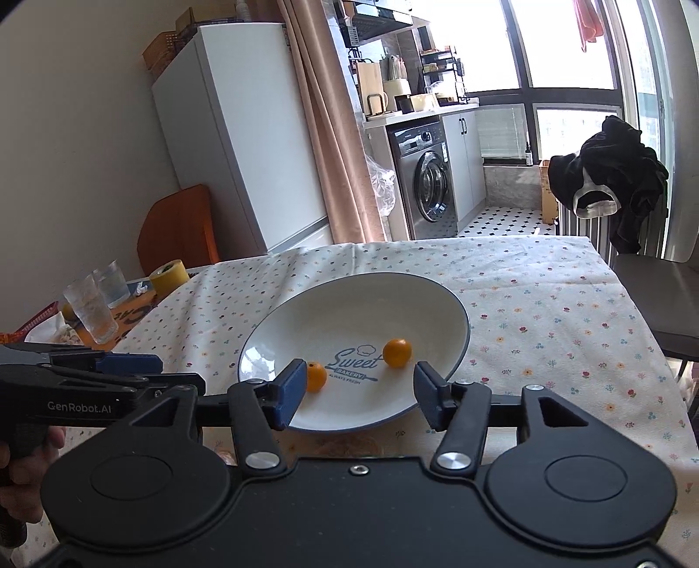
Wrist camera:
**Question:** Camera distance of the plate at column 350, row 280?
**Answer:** Roughly 14.0 in from the viewpoint.

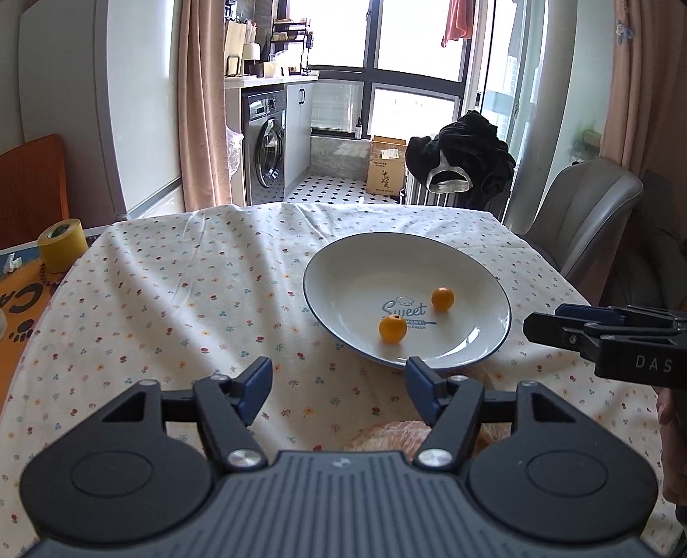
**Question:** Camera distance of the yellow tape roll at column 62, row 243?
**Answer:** Roughly 12.6 in from the viewpoint.

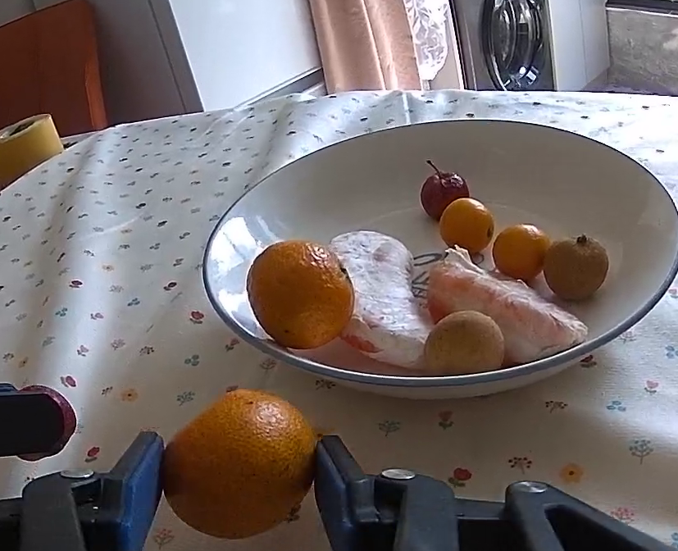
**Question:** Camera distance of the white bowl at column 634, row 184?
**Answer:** Roughly 9.9 in from the viewpoint.

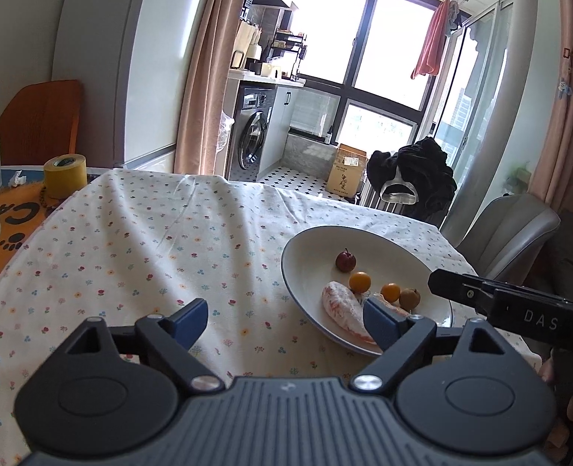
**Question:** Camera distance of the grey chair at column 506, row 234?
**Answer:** Roughly 35.1 in from the viewpoint.

